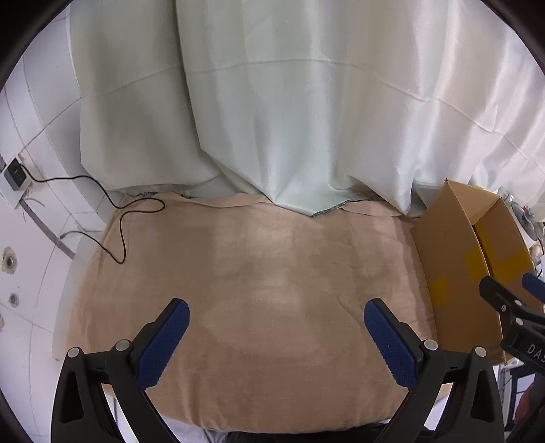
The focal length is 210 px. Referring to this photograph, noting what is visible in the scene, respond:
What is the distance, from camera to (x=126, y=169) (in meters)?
0.307

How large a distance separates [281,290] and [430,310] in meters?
0.298

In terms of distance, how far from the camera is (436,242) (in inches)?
12.61

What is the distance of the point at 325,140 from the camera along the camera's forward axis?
1.163 feet

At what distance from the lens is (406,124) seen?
0.232 m

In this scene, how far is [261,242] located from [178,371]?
0.276 metres

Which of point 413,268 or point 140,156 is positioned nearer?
point 140,156

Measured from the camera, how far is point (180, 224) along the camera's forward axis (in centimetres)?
41.7

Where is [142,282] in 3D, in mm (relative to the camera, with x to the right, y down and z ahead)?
(-261, 87, 342)

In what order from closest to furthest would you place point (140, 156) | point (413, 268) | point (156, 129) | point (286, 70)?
1. point (286, 70)
2. point (156, 129)
3. point (140, 156)
4. point (413, 268)

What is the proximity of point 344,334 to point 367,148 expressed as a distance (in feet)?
1.012

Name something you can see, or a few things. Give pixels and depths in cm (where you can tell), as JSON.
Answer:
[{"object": "black cable", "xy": [120, 228]}, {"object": "wall socket", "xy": [14, 176]}, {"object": "cloth", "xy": [259, 273], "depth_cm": 36.0}]

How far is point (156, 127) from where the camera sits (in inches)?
10.02

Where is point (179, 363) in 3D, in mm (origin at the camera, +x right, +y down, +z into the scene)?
(-156, 201, 268)

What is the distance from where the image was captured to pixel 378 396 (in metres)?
0.235

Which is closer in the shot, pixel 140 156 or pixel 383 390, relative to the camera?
pixel 383 390

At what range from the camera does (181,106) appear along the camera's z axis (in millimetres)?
240

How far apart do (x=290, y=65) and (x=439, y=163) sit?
1.150ft
